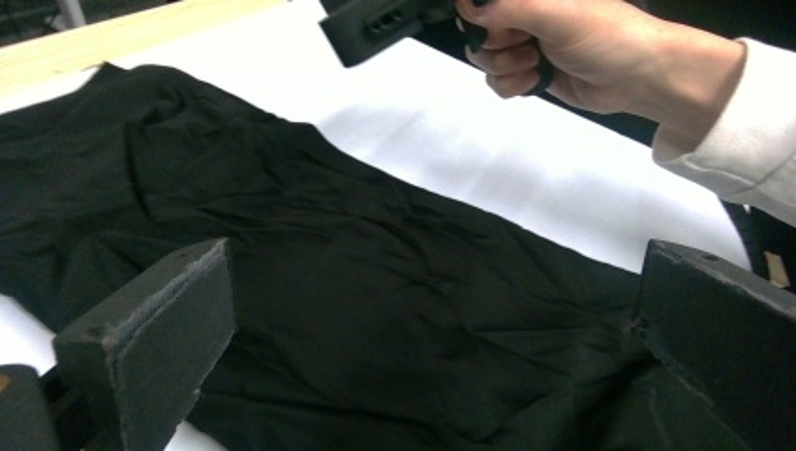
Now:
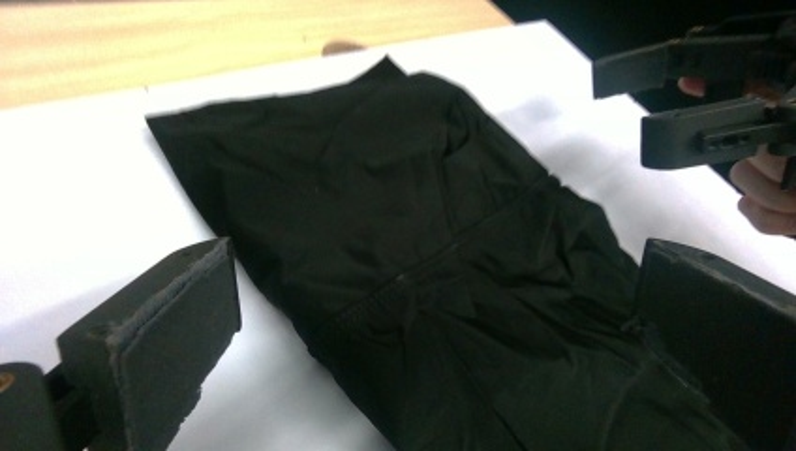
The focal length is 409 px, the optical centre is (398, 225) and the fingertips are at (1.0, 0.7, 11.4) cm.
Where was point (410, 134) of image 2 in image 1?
[120, 116]
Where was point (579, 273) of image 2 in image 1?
[288, 180]
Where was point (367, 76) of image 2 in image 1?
[91, 81]
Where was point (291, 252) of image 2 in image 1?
out of view
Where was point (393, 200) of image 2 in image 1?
[94, 169]
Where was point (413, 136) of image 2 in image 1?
[123, 116]
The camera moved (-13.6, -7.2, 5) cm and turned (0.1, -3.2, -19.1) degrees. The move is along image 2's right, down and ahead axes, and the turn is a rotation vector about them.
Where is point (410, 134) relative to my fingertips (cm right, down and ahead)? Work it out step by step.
Match in image 1: (120, 116)
Lens distortion: small
Without the rotation = (120, 116) rotated by (-0.1, 3.2, 19.1) degrees = (200, 42)
Shift in x = 200 − 410 = -210 px
Pixels from centre = 200 − 398 = -198 px
Depth = (focal length × move right − pixels from centre × move ahead) / shift = (409 × (-13.6) − (-198) × 5) / (-210) = (-5562.4 − (-990)) / (-210) = -4572.4 / (-210) = 21.8 cm
Right of the camera = (x − centre x) × depth / focal length = (410 − 398) × 21.8 / 409 = 0.6 cm
Down from the camera = (y − centre y) × depth / focal length = (134 − 225) × 21.8 / 409 = -4.9 cm
From the fingertips = (right, down, depth) − fingertips = (0.6, -4.9, 21.8) − (1.0, 0.7, 11.4) = (-0.4, -5.6, 10.4) cm
If I closed now, would that point be between the fingertips? no
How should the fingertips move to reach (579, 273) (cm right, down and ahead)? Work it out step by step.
Match in image 1: (288, 180)
Lens distortion: small
Without the rotation = (288, 180) rotated by (-0.1, 3.2, 19.1) degrees = (332, 152)
Shift in x = 332 − 579 = -247 px
Pixels from centre = 332 − 398 = -66 px
Depth = (focal length × move right − pixels from centre × move ahead) / shift = (409 × (-13.6) − (-66) × 5) / (-247) = (-5562.4 − (-330)) / (-247) = -5232.4 / (-247) = 21.2 cm
Right of the camera = (x − centre x) × depth / focal length = (579 − 398) × 21.2 / 409 = 9.4 cm
Down from the camera = (y − centre y) × depth / focal length = (273 − 225) × 21.2 / 409 = 2.5 cm
From the fingertips = (right, down, depth) − fingertips = (9.4, 2.5, 21.2) − (1.0, 0.7, 11.4) = (8.4, 1.8, 9.8) cm
If I closed now, would that point be between the fingertips? no
